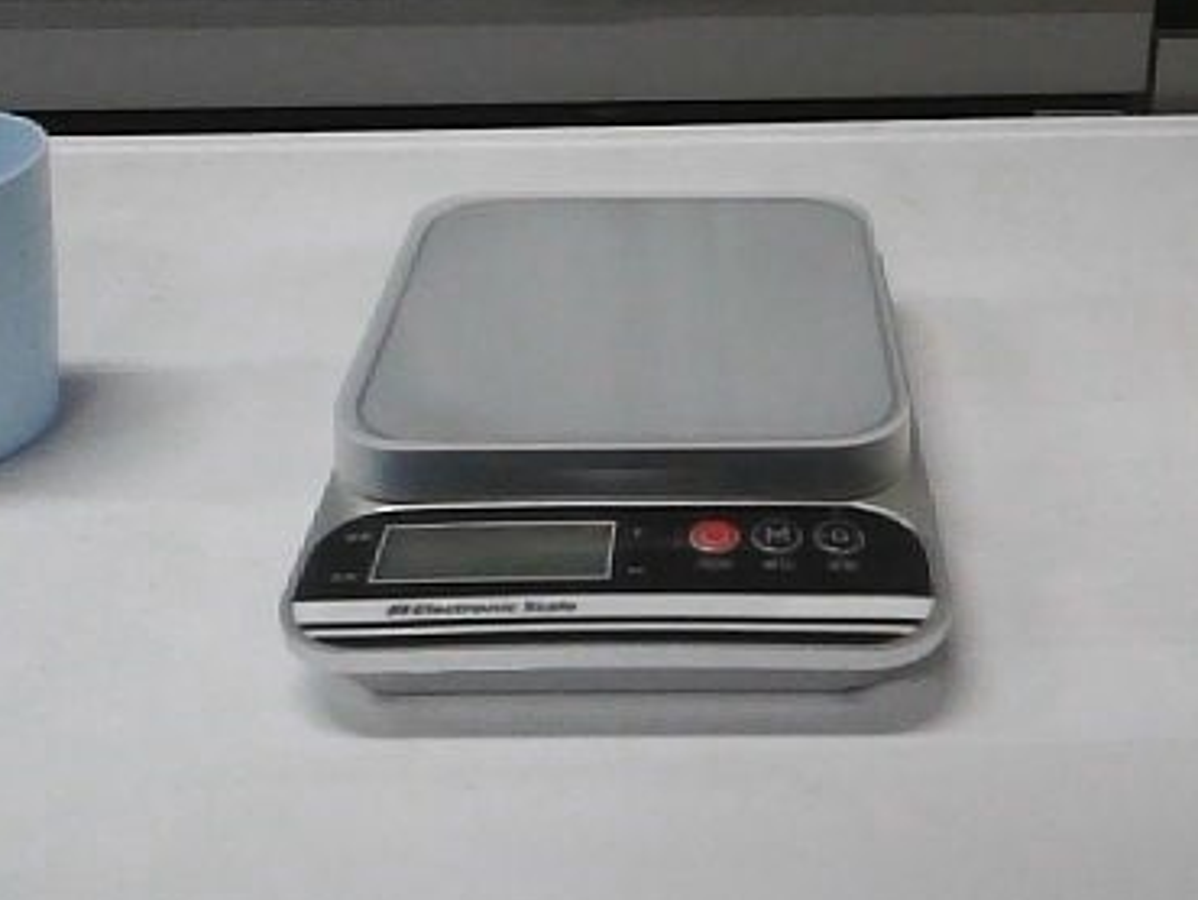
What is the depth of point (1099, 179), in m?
0.60
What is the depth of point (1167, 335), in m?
0.49
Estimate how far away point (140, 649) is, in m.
0.37
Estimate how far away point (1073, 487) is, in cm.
41.8
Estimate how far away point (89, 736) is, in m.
0.34
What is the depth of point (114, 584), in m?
0.39
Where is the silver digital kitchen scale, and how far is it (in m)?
(620, 471), 0.386 m
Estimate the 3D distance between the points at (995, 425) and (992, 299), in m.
0.08
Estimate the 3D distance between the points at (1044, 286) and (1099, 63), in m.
0.17
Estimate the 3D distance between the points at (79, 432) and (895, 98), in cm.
35.7
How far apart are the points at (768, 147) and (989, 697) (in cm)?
33.0
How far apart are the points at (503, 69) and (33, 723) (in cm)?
37.4
